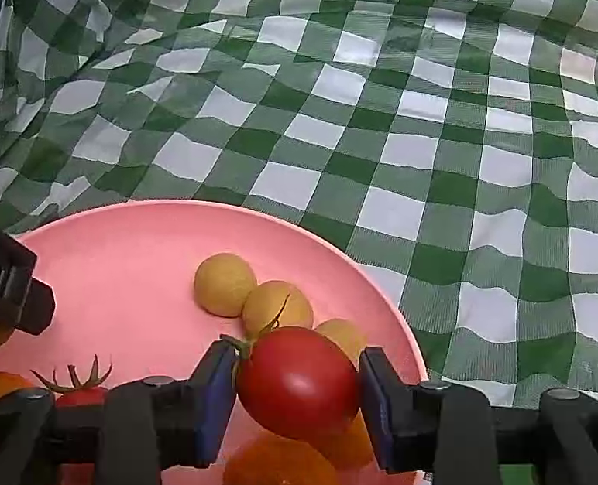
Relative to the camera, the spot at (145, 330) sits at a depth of 241 millimetres.
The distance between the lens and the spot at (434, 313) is 264 millimetres.
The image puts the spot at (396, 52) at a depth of 443 millimetres.
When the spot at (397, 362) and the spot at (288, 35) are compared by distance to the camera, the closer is the spot at (397, 362).
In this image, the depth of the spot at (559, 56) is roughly 446 millimetres.
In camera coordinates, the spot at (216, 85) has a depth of 392 millimetres.
